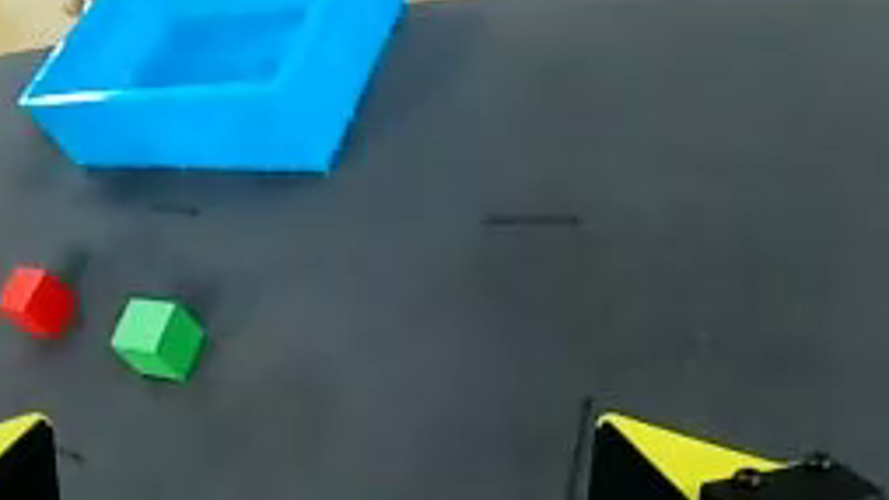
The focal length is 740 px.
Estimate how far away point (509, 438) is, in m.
0.28
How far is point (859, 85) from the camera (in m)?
0.31
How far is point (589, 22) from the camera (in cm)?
42.0
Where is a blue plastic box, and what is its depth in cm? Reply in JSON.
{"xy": [222, 54], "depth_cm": 54.4}
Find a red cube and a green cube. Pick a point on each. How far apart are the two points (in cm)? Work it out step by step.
Red cube: pixel (33, 298), depth: about 40.2 cm
Green cube: pixel (159, 333), depth: about 34.3 cm
Gap in the image plane: about 9.4 cm
Depth gap = 40.2 - 34.3 = 5.9 cm
Total distance = sqrt(gap in the image plane^2 + depth gap^2) = sqrt(9.4^2 + 5.9^2) = 11.1 cm
